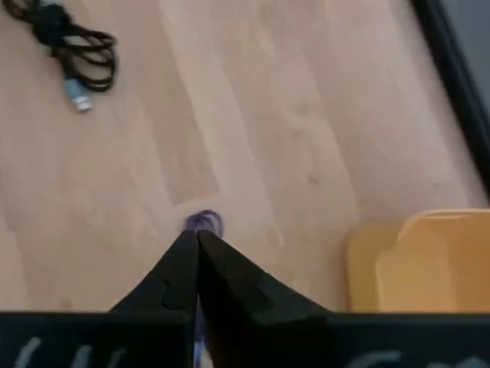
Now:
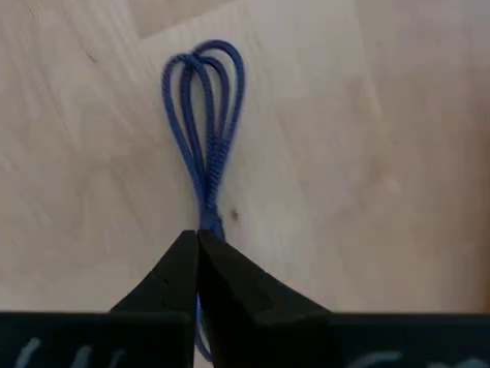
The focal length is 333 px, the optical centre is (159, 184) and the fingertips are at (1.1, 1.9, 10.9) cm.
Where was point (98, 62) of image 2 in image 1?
[151, 213]
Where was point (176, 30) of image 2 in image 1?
[190, 203]
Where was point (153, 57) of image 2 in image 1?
[179, 214]
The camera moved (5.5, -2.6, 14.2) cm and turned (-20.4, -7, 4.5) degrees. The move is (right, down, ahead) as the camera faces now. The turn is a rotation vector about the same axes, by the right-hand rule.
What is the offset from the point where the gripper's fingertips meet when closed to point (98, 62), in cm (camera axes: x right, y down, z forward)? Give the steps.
In image 1: (151, 213)
Lens distortion: small
Corrected for the turn = (151, 213) rotated by (20.4, 7, -4.5) degrees = (190, 91)
Shift in x = 190 − 98 = 92 px
Pixels from centre = 190 − 159 = 31 px
Depth = (focal length × move right − pixels from centre × move ahead) / shift = (333 × 5.5 − 31 × 14.2) / 92 = (1831.5 − 440.2) / 92 = 1391.3 / 92 = 15.1 cm
Right of the camera = (x − centre x) × depth / focal length = (98 − 159) × 15.1 / 333 = -2.8 cm
Down from the camera = (y − centre y) × depth / focal length = (62 − 184) × 15.1 / 333 = -5.5 cm
From the fingertips = (right, down, depth) − fingertips = (-2.8, -5.5, 15.1) − (1.1, 1.9, 10.9) = (-3.9, -7.4, 4.2) cm
Between the fingers? no
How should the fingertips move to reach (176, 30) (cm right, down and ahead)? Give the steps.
In image 1: (190, 203)
Lens distortion: small
Corrected for the turn = (190, 203) rotated by (20.4, 7, -4.5) degrees = (231, 76)
Shift in x = 231 − 176 = 55 px
Pixels from centre = 231 − 159 = 72 px
Depth = (focal length × move right − pixels from centre × move ahead) / shift = (333 × 5.5 − 72 × 14.2) / 55 = (1831.5 − 1022.4) / 55 = 809.1 / 55 = 14.7 cm
Right of the camera = (x − centre x) × depth / focal length = (176 − 159) × 14.7 / 333 = 0.8 cm
Down from the camera = (y − centre y) × depth / focal length = (30 − 184) × 14.7 / 333 = -6.8 cm
From the fingertips = (right, down, depth) − fingertips = (0.8, -6.8, 14.7) − (1.1, 1.9, 10.9) = (-0.3, -8.7, 3.8) cm
Between the fingers? no
